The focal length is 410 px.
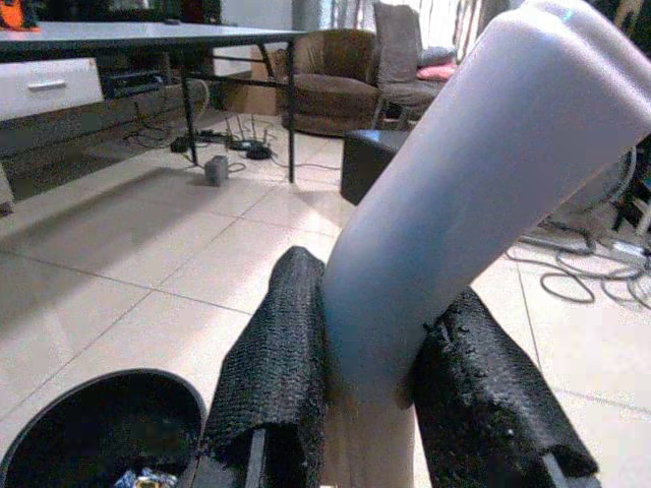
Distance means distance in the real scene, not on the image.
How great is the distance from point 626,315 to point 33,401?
1501 mm

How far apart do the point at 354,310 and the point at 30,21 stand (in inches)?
45.29

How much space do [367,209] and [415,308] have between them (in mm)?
22

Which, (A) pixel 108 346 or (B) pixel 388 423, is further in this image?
(A) pixel 108 346

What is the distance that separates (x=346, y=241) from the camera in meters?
0.081

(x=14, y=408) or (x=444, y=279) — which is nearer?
(x=444, y=279)

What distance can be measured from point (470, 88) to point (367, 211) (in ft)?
0.091

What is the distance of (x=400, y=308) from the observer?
2.62 inches

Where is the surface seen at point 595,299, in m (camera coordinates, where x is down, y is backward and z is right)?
(0.178, -1.236, 0.809)

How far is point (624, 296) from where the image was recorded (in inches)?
49.22

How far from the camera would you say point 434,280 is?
0.211 ft

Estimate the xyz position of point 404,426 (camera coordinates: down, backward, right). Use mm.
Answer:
(39, -85, 16)

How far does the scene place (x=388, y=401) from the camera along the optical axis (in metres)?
0.077

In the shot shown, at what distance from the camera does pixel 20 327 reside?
102.6 cm

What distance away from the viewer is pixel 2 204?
1.539 metres

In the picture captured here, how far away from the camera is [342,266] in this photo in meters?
0.075
